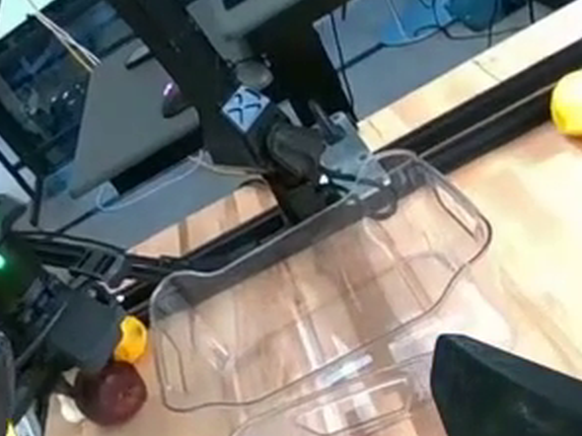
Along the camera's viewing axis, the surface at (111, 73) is 1321 mm out.
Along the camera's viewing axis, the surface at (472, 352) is 101 mm out.
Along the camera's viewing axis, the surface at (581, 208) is 568 mm out.
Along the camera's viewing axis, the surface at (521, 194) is 611 mm out.
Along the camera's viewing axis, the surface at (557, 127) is 659 mm out.
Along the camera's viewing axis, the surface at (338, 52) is 3175 mm out.
